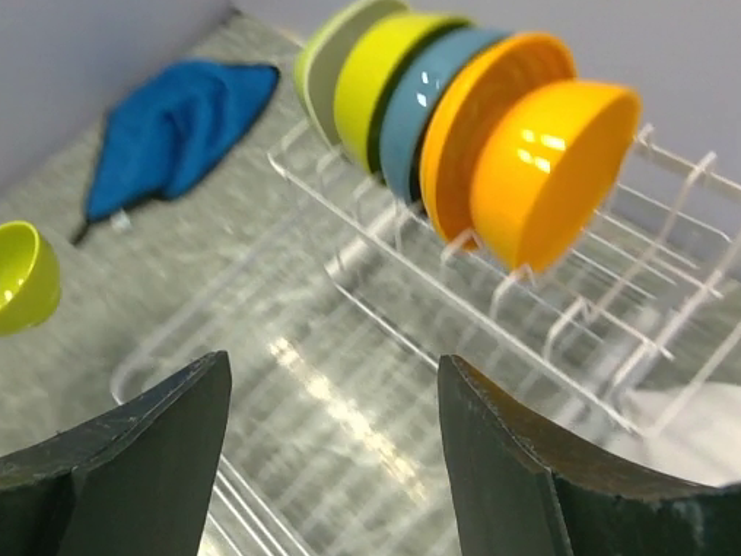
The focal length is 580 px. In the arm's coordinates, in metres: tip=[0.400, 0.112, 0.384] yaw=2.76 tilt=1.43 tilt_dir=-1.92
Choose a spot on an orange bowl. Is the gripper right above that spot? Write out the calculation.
Orange bowl: at (549, 164)
Where the gripper would land: (444, 554)
Gap right in the picture ≈ 0.082 m
Gap up in the picture ≈ 0.130 m
Picture right, in the arm's axes = (cos(yaw), sin(yaw)) = (cos(2.76), sin(2.76)) = (-0.928, 0.372)
Picture up, in the arm's axes = (-sin(yaw), cos(yaw)) = (-0.372, -0.928)
Move = gap right × picture right + gap up × picture up = 0.082 × (-0.928, 0.372) + 0.130 × (-0.372, -0.928) = (-0.124, -0.090) m
New position = tip + move = (0.400, 0.112) + (-0.124, -0.090) = (0.276, 0.022) m
Distance to move = √((-0.124)² + (-0.090)²) = 0.153 m
Lined up (within 0.02 m)? 0.153 ≥ 0.02, so no
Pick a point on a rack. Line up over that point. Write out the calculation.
Rack: at (337, 314)
Where the gripper would land: (444, 554)
Gap right in the picture ≈ -0.090 m
Gap up in the picture ≈ 0.230 m
Picture right, in the arm's axes = (cos(yaw), sin(yaw)) = (cos(2.76), sin(2.76)) = (-0.928, 0.372)
Picture up, in the arm's axes = (-sin(yaw), cos(yaw)) = (-0.372, -0.928)
Move = gap right × picture right + gap up × picture up = -0.090 × (-0.928, 0.372) + 0.230 × (-0.372, -0.928) = (-0.002, -0.247) m
New position = tip + move = (0.400, 0.112) + (-0.002, -0.247) = (0.398, -0.135) m
Distance to move = √((-0.002)² + (-0.247)²) = 0.247 m
Lined up to begin with (within 0.02 m)? 0.247 ≥ 0.02, so no
